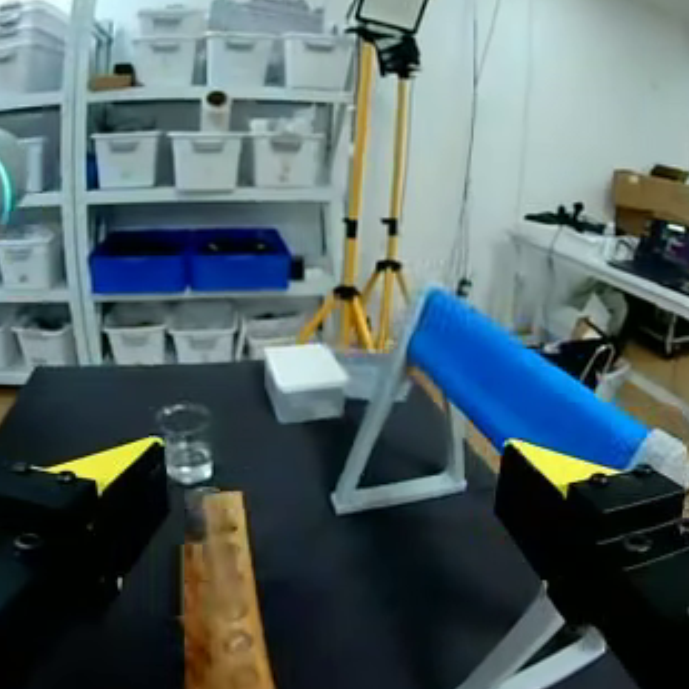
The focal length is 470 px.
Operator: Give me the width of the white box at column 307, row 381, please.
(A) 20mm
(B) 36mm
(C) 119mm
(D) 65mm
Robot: C
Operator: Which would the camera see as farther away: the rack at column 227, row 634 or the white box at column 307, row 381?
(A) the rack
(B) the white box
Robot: B
